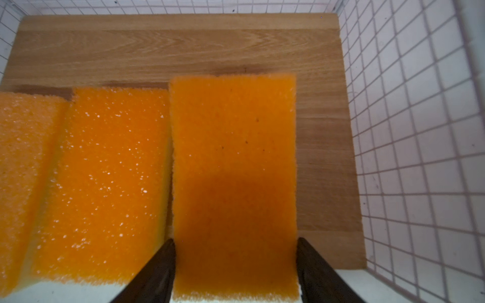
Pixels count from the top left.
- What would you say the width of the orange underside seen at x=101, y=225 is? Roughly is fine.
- Best guess: 7 cm.
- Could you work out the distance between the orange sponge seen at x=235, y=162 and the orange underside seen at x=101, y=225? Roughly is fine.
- Just about 8 cm.
